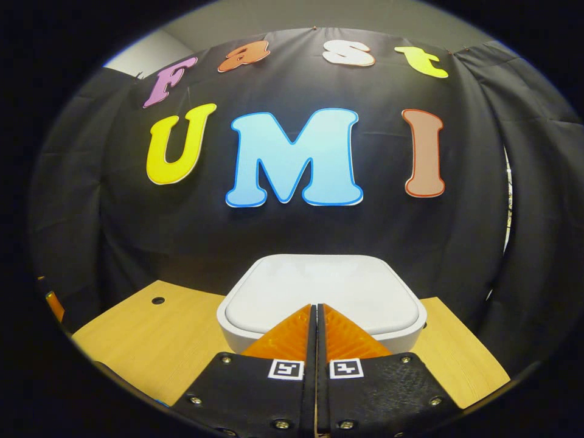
point column 452, row 344 camera distance (cm): 26
point column 276, row 126 camera distance (cm): 46
point column 337, row 154 camera distance (cm): 45
point column 291, row 367 camera distance (cm): 6
point column 390, row 214 camera distance (cm): 47
point column 320, row 236 camera distance (cm): 50
estimated 3D distance, point column 276, row 126 to point column 337, row 154 (cm): 18
depth at point column 390, row 121 (cm): 42
